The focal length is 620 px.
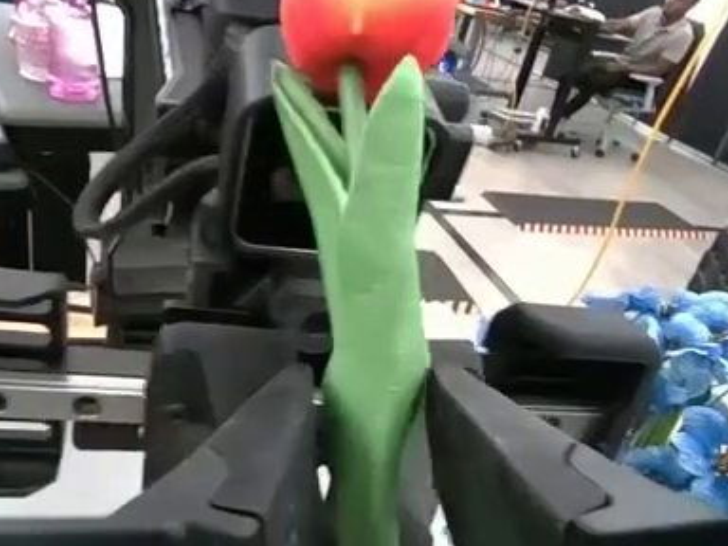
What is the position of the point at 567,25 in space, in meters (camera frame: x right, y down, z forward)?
(1.642, -2.013, 5.230)

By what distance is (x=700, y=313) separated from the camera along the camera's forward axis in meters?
0.289

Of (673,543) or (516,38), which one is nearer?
(673,543)

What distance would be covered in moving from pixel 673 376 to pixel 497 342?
0.397ft

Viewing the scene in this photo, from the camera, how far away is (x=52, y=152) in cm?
80.4

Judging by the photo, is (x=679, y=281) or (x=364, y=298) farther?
(x=679, y=281)

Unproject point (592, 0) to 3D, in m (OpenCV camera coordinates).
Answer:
(1.844, -2.217, 5.252)

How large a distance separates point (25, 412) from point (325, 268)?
0.270 feet

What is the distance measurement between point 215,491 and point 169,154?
20.3 centimetres

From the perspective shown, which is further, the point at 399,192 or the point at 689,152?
the point at 689,152

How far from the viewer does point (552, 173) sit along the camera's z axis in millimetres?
4974

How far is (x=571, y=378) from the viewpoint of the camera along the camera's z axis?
0.573 feet

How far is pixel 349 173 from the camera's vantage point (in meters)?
0.105

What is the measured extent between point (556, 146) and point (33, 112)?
17.572 ft

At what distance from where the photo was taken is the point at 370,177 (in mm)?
97

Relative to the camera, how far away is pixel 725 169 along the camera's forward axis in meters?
5.766

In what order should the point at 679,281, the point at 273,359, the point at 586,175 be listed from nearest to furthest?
the point at 273,359 < the point at 679,281 < the point at 586,175

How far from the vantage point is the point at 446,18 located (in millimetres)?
111

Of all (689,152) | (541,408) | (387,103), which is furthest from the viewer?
(689,152)

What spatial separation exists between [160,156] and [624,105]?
613.1 centimetres

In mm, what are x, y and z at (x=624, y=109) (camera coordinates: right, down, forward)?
(2288, -1450, 5718)

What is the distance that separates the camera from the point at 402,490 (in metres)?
0.105

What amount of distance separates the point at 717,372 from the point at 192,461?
24.2 cm
